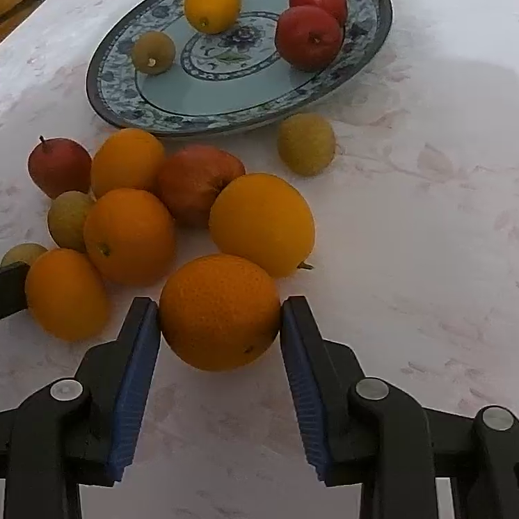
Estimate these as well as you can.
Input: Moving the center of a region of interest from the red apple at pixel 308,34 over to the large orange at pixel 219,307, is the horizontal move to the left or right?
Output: left
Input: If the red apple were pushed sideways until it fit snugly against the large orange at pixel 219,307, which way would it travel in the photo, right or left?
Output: left
